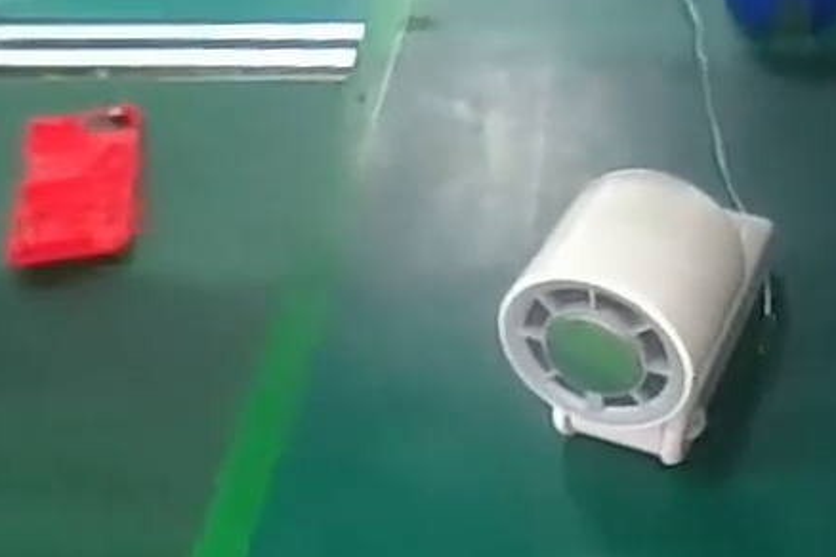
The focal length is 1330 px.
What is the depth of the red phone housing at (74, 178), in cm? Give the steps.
Endpoints: (73, 113), (73, 266)
Actual size ≈ 8.3 cm
Size in the image = 266 - 113 = 153 px
Distance from the camera = focal length · actual size / size in the image = 1330 · 8.3 / 153 = 72.2 cm
